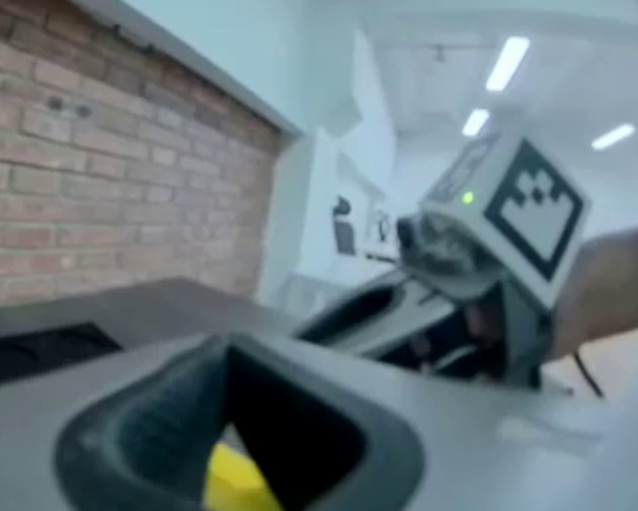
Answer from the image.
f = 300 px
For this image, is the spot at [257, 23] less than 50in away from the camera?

yes

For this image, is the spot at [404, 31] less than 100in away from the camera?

yes

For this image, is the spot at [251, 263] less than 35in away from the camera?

no

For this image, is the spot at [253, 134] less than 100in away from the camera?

yes

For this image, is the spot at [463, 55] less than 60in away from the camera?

no

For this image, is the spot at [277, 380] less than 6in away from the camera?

yes

